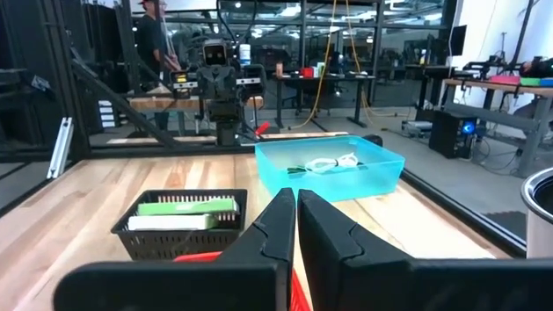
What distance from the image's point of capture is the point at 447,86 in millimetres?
3676

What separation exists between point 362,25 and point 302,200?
519.1 centimetres

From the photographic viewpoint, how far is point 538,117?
8.763 feet

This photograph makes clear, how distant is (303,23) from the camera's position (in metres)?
4.316

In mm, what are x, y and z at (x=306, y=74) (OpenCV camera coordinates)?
(430, -1170, 4114)

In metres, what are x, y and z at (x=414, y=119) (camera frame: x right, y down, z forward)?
(2.167, -0.574, 4.493)

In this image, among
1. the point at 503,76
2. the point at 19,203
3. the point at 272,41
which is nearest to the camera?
the point at 19,203

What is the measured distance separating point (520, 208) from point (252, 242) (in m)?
2.874

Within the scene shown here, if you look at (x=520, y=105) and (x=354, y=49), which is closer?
(x=520, y=105)

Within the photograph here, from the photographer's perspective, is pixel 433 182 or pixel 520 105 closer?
pixel 433 182

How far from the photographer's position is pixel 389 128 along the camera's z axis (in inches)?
175.66

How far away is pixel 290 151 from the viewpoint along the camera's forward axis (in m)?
0.654

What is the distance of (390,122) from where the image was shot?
476.1cm

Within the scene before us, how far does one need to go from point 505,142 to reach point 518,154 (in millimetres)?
161

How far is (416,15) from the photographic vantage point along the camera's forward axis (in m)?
4.681

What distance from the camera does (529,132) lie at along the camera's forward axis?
2753mm

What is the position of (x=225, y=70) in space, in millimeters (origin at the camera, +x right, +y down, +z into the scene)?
(-102, -170, 572)

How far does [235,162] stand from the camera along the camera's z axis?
70.0 cm

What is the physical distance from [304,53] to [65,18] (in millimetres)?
4100

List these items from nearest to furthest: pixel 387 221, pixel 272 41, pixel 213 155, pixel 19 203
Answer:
pixel 387 221, pixel 19 203, pixel 213 155, pixel 272 41

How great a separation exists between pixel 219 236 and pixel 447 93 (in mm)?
4129

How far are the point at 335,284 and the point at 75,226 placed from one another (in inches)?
19.25

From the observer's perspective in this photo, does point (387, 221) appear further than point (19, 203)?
No
